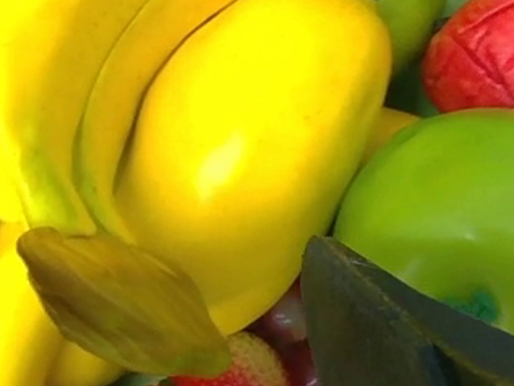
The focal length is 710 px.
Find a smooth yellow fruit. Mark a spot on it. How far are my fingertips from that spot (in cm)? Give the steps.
Where the fingertips would meet: at (139, 249), depth ~ 14.9 cm
Smooth yellow fruit: at (250, 148), depth ~ 18.1 cm
Forward = object depth - fingertip depth = 18.1 - 14.9 = 3.2 cm
Right of the fingertips ~ 2.8 cm
Down from the fingertips ~ -2.2 cm
Distance = sqrt(forward**2 + right**2 + down**2) = sqrt(3.2**2 + 2.8**2 + (-2.2)**2) = 4.8 cm
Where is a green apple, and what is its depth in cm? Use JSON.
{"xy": [501, 229], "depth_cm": 16.0}
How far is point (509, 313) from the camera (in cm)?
15.7
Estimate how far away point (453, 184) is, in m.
0.167
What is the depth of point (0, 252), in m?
0.215
